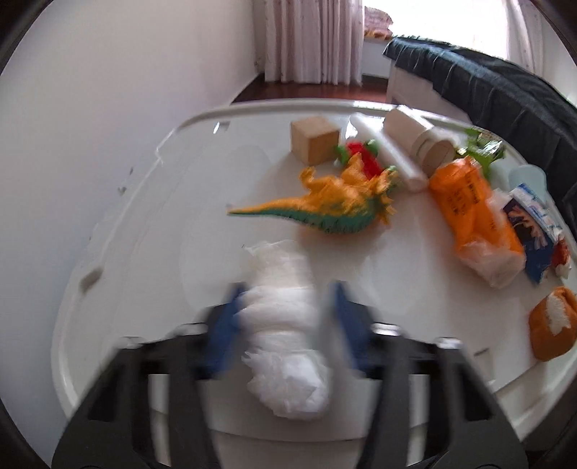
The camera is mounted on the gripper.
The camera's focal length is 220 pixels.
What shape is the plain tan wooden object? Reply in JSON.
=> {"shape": "cube"}
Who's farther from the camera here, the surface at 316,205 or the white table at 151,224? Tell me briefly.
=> The white table at 151,224, I'd say.
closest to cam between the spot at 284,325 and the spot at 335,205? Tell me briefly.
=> The spot at 284,325, by the look of it.
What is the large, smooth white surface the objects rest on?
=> It is a white table.
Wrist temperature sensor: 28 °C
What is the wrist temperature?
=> 28 °C
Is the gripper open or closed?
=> The gripper is open.
